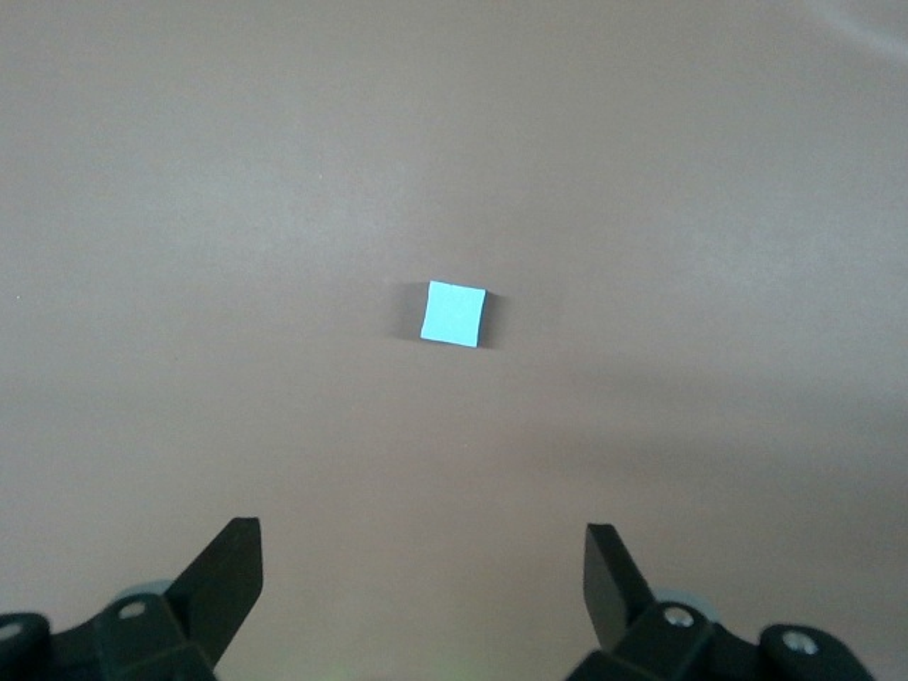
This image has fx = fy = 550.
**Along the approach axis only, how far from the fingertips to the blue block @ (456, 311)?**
About 42.0cm

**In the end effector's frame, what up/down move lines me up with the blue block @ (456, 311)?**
6.3cm up

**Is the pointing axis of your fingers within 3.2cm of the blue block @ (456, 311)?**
No

